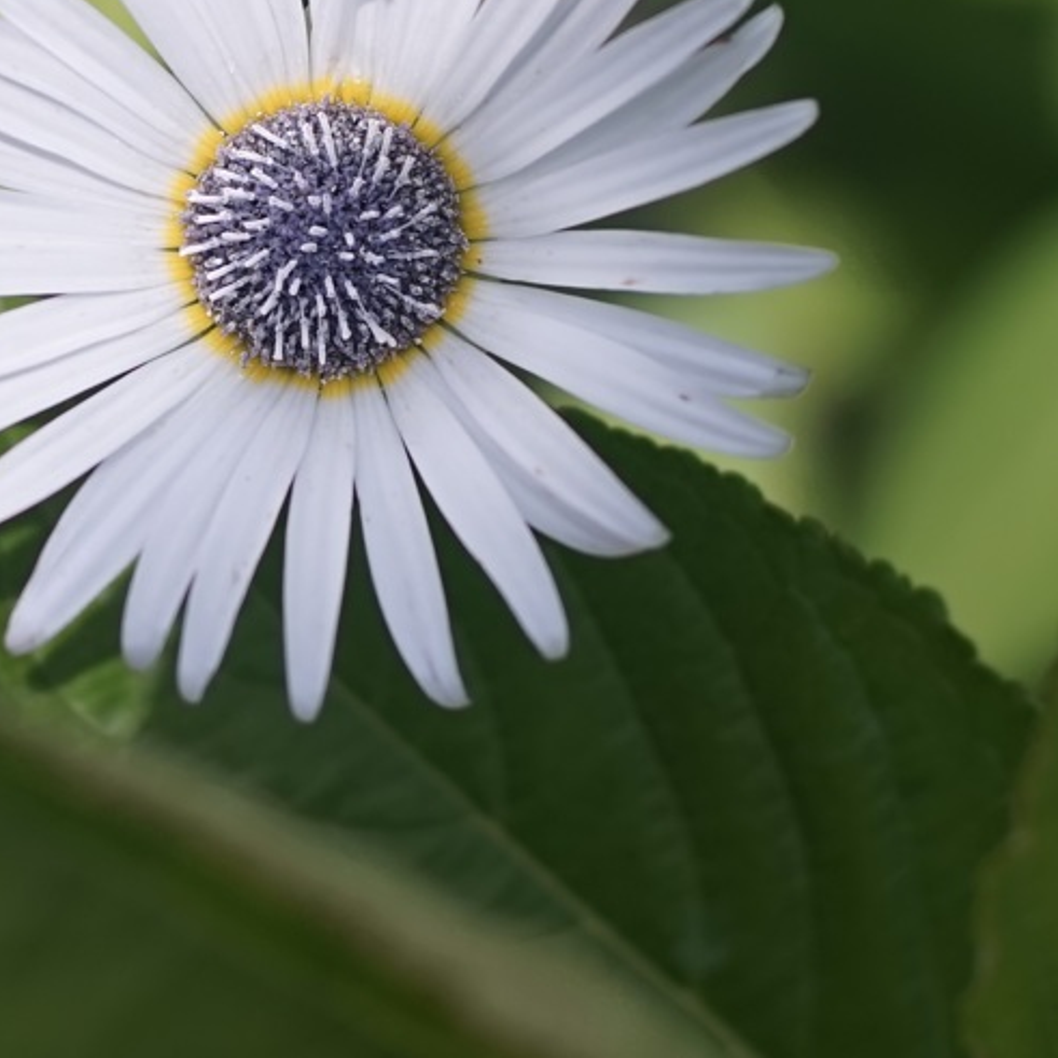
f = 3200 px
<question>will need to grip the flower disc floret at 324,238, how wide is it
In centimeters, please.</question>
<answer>~1.5 centimeters</answer>
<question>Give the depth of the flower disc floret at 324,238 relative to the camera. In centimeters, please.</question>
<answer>~16.9 centimeters</answer>
